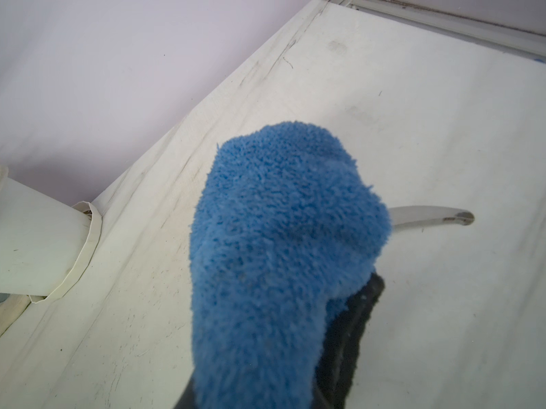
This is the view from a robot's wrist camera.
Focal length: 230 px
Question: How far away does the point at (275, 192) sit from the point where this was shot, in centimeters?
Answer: 7.0 cm

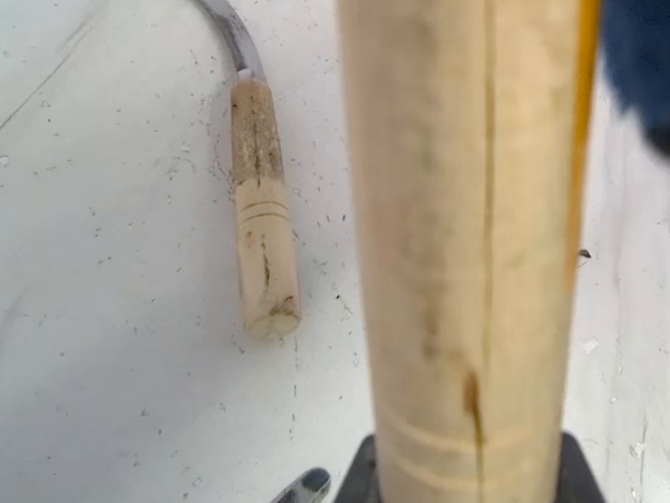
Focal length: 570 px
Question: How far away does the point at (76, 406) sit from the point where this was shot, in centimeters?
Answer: 25.1 cm

